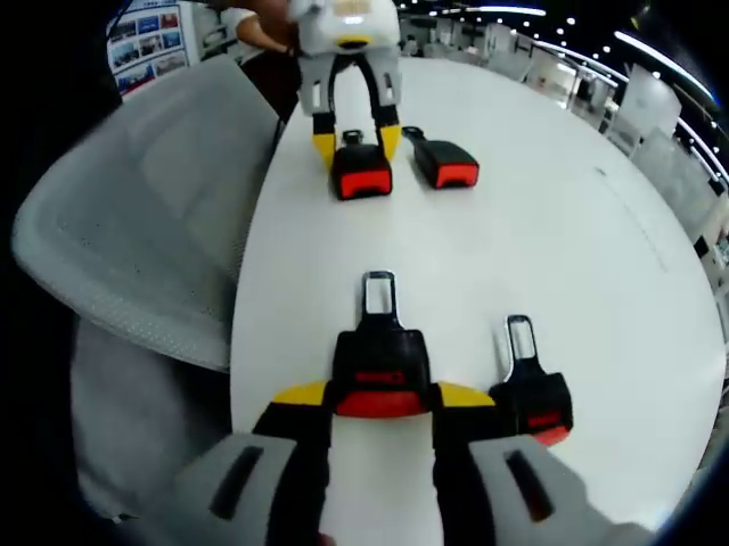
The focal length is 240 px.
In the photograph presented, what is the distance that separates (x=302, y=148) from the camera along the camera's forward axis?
0.28 m

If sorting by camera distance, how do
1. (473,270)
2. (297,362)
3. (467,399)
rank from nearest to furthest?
(467,399), (297,362), (473,270)

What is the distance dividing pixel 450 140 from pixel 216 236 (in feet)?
1.03

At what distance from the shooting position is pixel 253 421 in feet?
0.38

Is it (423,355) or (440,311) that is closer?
(423,355)

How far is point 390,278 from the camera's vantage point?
15.8cm

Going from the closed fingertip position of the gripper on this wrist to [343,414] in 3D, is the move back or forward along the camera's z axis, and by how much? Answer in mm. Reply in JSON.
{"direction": "back", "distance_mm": 21}

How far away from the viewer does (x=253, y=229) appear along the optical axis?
200 millimetres

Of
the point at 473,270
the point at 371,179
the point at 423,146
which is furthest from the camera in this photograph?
the point at 423,146

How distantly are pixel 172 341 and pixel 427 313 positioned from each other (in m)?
0.17

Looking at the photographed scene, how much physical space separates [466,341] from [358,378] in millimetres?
75

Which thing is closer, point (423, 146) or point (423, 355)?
point (423, 355)

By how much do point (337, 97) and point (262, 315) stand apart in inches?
20.16

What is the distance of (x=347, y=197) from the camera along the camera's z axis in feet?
0.68

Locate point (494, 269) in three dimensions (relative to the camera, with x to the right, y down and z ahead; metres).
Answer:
(0.095, -0.007, 0.170)

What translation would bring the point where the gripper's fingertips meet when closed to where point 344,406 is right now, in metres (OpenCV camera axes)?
(-0.017, 0.000, -0.022)

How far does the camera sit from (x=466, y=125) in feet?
1.06

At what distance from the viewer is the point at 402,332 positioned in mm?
125

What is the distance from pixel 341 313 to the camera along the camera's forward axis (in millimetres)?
155

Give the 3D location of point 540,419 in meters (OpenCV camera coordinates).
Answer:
(0.085, 0.072, 0.084)

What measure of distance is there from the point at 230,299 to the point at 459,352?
185 mm

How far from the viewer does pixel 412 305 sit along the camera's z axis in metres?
0.16

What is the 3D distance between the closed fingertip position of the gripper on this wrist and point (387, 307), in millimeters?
53

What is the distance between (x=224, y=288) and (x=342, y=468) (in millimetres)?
168

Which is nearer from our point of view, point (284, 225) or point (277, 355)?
point (277, 355)

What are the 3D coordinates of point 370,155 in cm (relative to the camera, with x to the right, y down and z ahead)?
(-0.2, -11.7, 20.7)

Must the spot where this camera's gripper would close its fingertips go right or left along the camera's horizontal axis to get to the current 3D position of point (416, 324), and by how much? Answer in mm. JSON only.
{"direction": "right", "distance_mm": 24}
